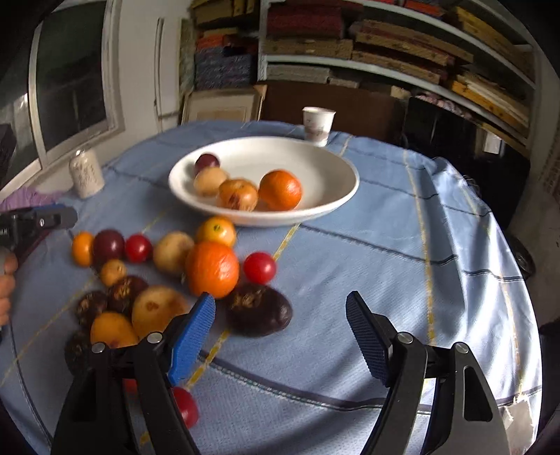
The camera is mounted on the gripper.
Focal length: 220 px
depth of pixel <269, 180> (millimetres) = 215
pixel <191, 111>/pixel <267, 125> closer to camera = pixel <267, 125>
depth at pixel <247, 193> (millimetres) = 209
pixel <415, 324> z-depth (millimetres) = 148
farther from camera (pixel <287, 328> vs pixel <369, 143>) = pixel <369, 143>
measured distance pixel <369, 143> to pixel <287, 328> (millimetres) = 521
